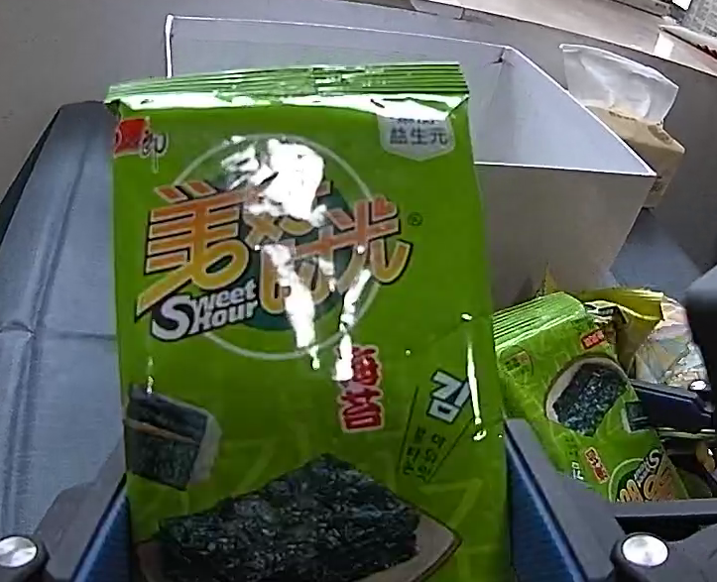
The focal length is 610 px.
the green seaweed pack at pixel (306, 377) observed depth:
0.103 metres
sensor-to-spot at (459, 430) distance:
0.104 metres
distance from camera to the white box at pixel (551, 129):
0.444 metres
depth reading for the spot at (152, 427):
0.096 metres
